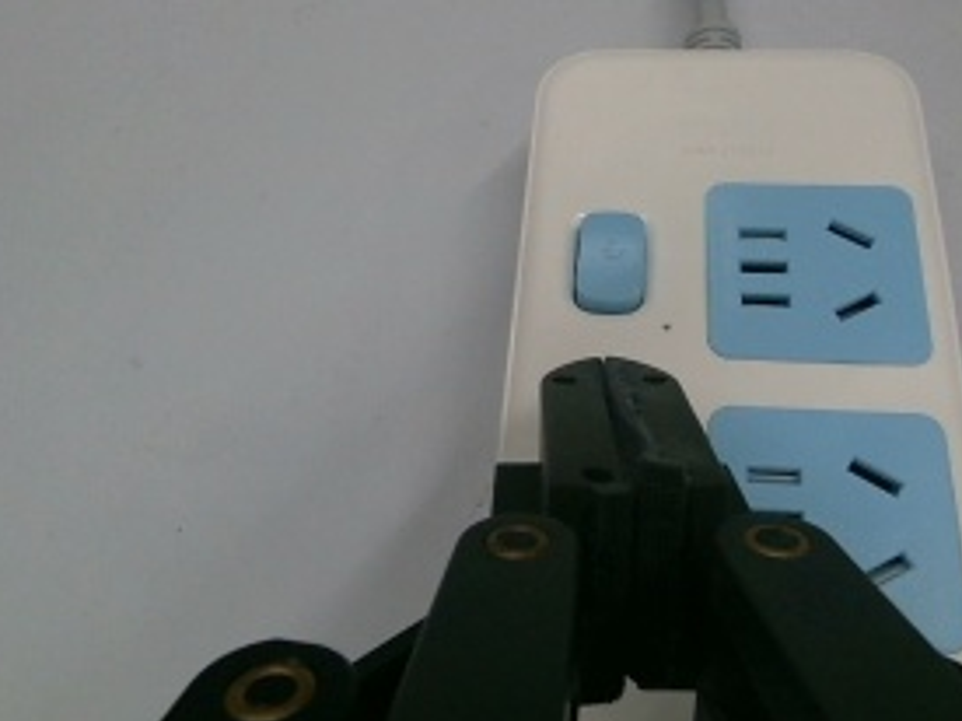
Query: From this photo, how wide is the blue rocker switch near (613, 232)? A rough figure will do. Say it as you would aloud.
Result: one centimetre
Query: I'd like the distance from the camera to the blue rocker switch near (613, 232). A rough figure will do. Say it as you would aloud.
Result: thirteen centimetres
